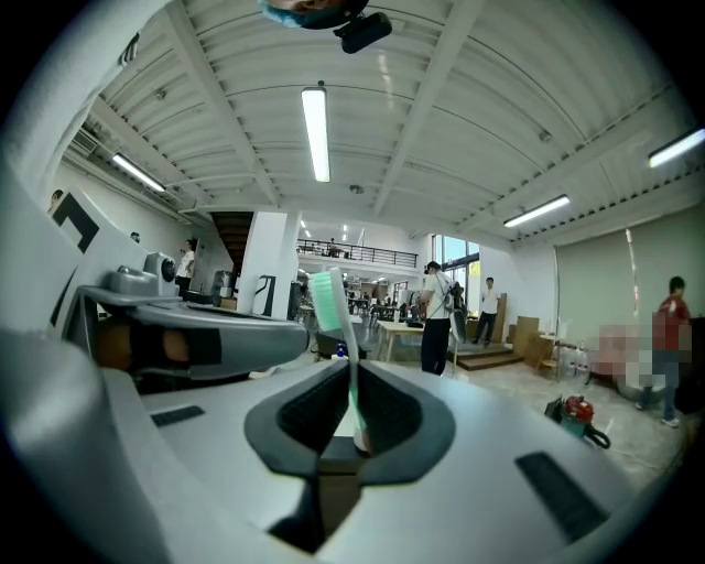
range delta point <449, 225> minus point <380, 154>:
3.6 ft
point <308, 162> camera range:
6.8 ft
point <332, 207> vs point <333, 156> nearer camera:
point <333, 156>
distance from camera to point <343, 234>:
12.8 ft
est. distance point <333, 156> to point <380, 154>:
2.1 ft
